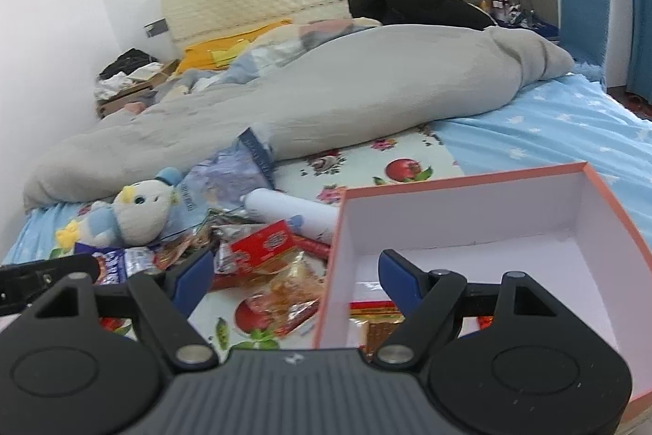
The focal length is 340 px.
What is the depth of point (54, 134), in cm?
144.2
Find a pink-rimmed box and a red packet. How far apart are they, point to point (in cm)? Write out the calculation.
Pink-rimmed box: at (556, 223), depth ≈ 37.6 cm
Red packet: at (268, 242), depth ≈ 47.2 cm
Difference across the image ≈ 40.4 cm
Depth difference = 47.2 − 37.6 = 9.6 cm
Distance = √(difference across the image² + depth difference²) = √(40.4² + 9.6²) = 41.5 cm
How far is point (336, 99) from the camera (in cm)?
74.7
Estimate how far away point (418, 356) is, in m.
0.054
